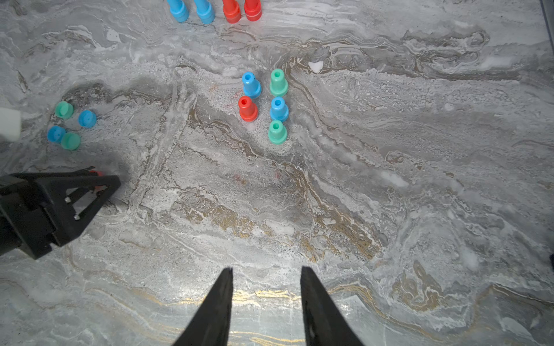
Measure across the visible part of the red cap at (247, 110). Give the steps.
True span ≈ 3.3 cm
Edges: (246, 96), (249, 121)
Span in the image = √((249 − 246)² + (121 − 96)²) = 25 px
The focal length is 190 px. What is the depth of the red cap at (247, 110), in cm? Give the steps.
Depth = focal length × true span ÷ span in the image = 190 × 3.3 ÷ 25 = 25.1 cm
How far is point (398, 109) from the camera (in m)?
0.259
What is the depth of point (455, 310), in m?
0.215
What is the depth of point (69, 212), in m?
0.217
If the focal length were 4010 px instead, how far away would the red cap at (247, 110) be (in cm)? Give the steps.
Depth = focal length × true span ÷ span in the image = 4010 × 3.3 ÷ 25 = 529.3 cm
